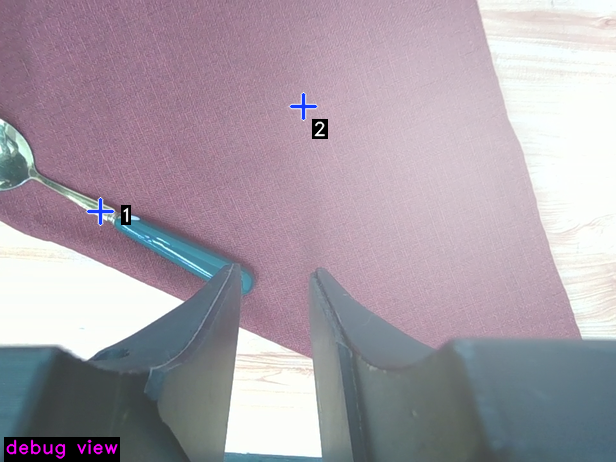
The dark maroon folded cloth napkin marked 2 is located one hundred six millimetres from the end effector's fingertips.
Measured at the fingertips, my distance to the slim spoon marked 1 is one hundred twenty-nine millimetres.
